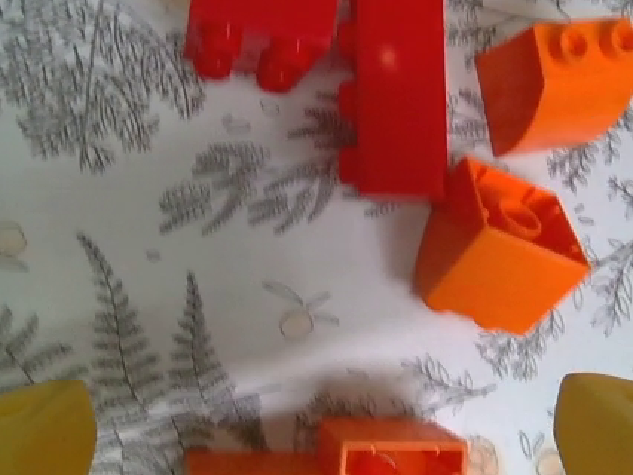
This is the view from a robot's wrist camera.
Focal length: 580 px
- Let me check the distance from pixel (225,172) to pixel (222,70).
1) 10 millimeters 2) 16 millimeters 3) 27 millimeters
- 3)
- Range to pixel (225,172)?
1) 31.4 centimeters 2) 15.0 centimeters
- 2)
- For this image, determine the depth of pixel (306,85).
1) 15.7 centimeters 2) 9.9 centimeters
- 1)
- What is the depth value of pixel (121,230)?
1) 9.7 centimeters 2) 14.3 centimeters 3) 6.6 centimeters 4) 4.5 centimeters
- 2)
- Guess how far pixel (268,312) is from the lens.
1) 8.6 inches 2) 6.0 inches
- 2)
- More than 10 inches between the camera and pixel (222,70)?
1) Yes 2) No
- 2)
